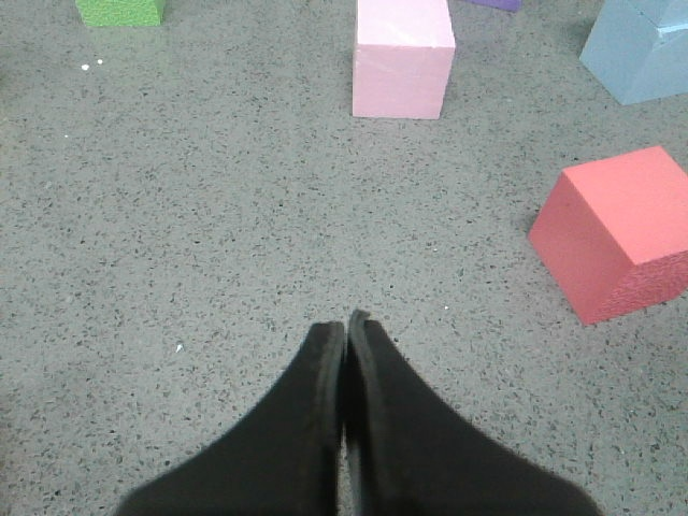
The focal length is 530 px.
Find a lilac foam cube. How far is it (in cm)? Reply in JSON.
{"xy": [404, 48], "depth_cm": 33.3}
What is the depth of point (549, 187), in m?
0.343
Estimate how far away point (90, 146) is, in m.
0.353
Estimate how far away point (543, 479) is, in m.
0.062
